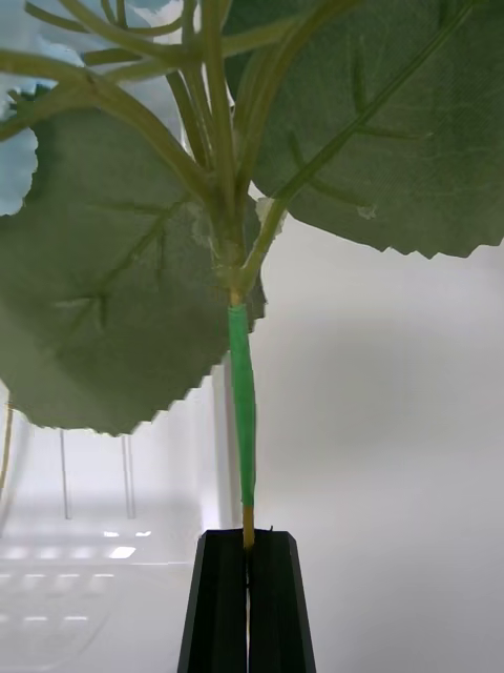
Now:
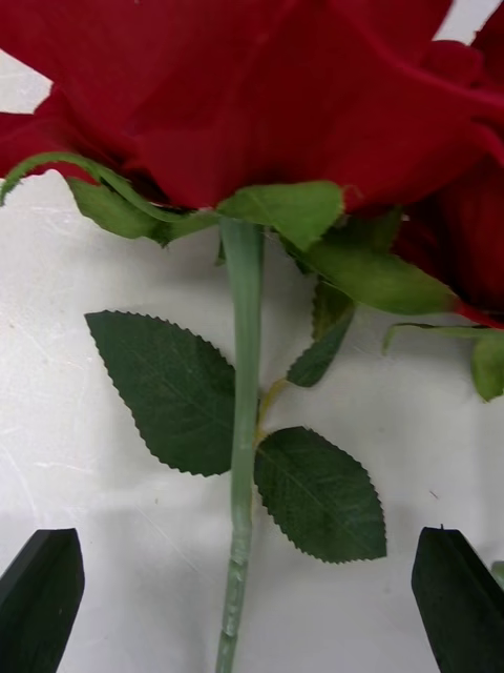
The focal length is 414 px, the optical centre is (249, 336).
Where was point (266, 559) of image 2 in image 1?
out of view
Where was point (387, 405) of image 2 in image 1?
out of view
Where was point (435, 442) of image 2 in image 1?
out of view
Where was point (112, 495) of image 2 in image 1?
out of view
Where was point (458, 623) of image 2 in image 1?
out of view
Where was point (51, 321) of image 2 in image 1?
out of view
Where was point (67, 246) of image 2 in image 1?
out of view
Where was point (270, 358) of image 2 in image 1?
out of view
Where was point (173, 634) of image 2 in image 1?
out of view
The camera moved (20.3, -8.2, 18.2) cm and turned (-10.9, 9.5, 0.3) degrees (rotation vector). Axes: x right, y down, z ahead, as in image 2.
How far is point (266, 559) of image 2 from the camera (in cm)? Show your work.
Match in image 1: out of view, so can't triangulate
Depth by eye ≈ 13.3 cm
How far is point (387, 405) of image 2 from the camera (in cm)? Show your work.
Match in image 1: out of view, so can't triangulate
Depth by eye ≈ 12.7 cm
